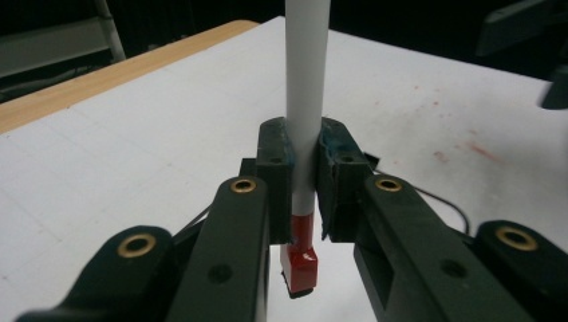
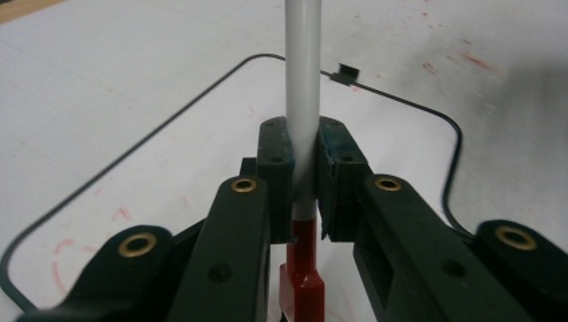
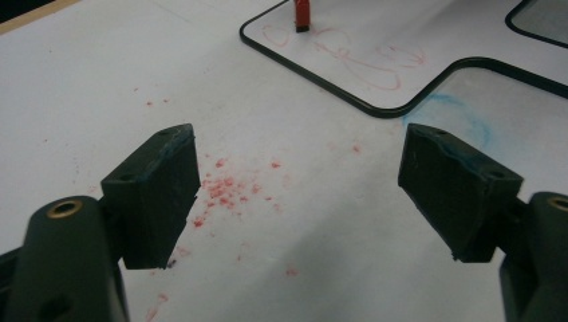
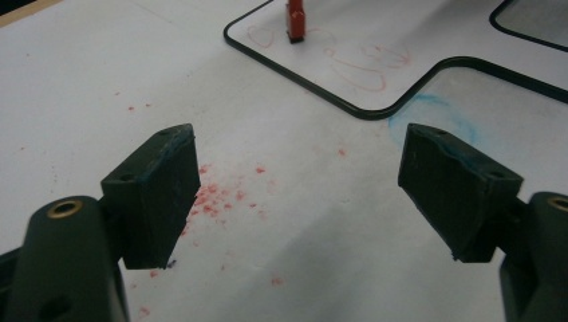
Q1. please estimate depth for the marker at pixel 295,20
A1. Maybe 20.5 cm.

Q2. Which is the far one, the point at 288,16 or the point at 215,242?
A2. The farther one is the point at 288,16.

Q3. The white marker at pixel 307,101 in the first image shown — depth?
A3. 8.0 cm or so.

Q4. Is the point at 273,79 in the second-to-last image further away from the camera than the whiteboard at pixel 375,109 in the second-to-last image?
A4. Yes.

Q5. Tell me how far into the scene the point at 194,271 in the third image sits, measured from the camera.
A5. About 13.2 cm.

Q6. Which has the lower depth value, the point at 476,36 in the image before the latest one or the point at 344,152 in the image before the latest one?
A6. Pretty sure it's the point at 344,152 in the image before the latest one.

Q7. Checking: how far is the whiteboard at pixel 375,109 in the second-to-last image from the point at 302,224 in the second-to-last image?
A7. Somewhere around 8.2 cm.

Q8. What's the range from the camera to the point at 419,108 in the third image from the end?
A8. Around 19.5 cm.

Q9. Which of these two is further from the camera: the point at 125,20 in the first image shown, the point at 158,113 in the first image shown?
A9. The point at 125,20 in the first image shown is the more distant one.

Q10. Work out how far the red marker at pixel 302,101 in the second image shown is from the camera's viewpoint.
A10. 8.1 cm.

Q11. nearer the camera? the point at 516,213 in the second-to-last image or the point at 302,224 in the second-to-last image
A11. The closer one is the point at 516,213 in the second-to-last image.

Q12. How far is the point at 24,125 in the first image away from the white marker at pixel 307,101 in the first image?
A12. My estimate is 32.2 cm.

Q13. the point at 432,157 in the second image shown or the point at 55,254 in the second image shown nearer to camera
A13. Pretty sure it's the point at 55,254 in the second image shown.

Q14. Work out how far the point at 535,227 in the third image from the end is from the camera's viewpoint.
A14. Approximately 14.4 cm.

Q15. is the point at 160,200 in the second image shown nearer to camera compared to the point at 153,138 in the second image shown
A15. Yes.

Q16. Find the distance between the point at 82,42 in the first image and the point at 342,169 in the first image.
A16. I'd say 172.7 cm.

